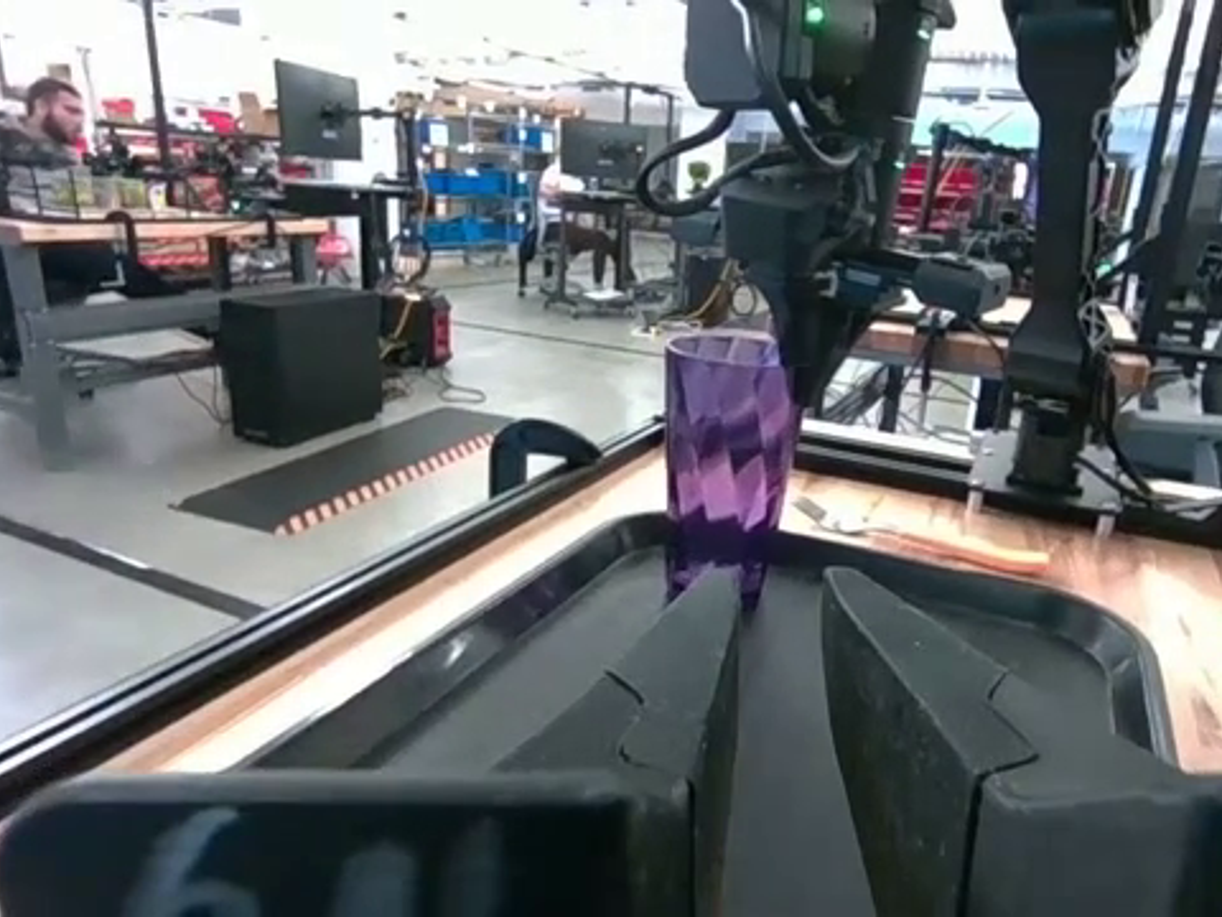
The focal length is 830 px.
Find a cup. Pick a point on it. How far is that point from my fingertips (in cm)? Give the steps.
Where the fingertips would meet: pixel (789, 610), depth ≈ 11.0 cm
Cup: pixel (729, 462), depth ≈ 48.4 cm
Ahead = object depth - fingertip depth = 48.4 - 11.0 = 37.4 cm
Right of the fingertips ≈ -0.1 cm
Down from the fingertips ≈ -2.1 cm
Total distance = sqrt(ahead^2 + right^2 + down^2) = sqrt(37.4^2 + (-0.1)^2 + (-2.1)^2) = 37.5 cm
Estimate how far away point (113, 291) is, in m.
3.351
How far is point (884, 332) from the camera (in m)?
1.802
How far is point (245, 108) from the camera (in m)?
4.298
